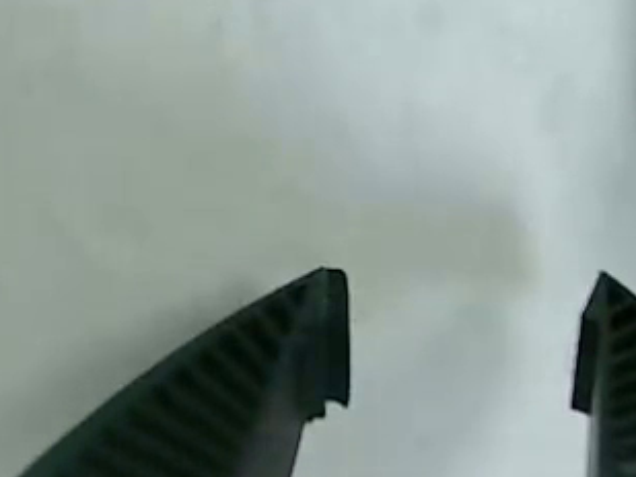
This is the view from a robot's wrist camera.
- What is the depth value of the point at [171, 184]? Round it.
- 13 cm
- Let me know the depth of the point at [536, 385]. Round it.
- 14 cm
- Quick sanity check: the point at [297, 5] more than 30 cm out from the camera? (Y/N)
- N
